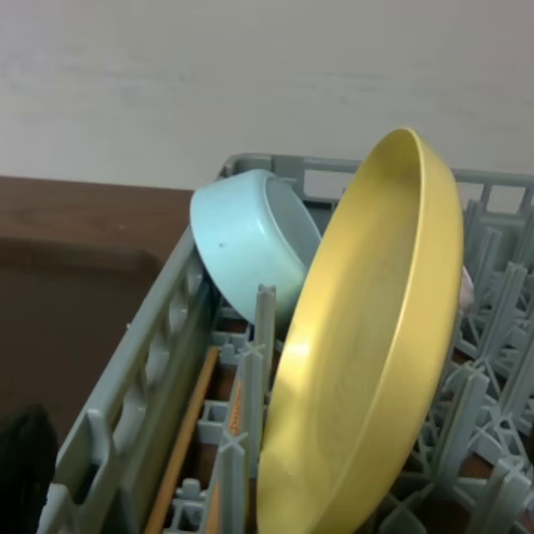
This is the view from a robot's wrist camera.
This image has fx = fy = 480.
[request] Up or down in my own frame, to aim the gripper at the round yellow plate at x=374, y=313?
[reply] For pointing at the round yellow plate at x=374, y=313, the required vertical shift in the gripper's frame is down.
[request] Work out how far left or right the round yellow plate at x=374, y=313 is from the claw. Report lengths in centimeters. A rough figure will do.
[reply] The horizontal offset in the image from the tool tip to the round yellow plate is 5 cm to the right.
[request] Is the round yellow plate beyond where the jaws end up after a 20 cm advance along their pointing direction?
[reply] No
